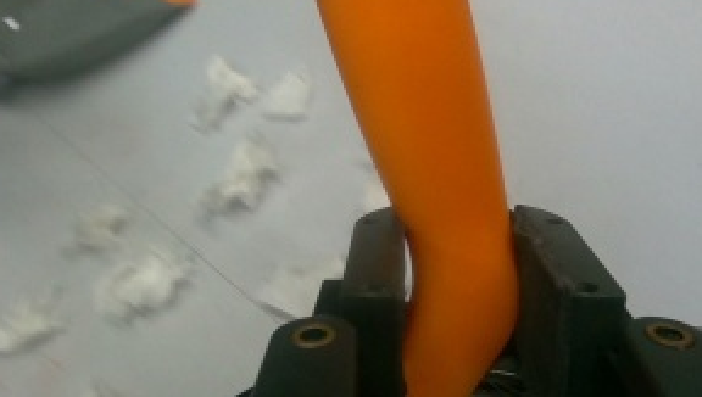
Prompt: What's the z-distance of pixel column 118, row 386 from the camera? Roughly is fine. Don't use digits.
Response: Twenty-seven centimetres.

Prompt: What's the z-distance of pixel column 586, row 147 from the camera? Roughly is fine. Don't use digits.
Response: Twenty-five centimetres.

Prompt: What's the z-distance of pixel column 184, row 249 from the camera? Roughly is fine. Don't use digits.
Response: Thirty centimetres.

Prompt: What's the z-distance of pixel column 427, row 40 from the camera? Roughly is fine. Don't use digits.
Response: Eight centimetres.

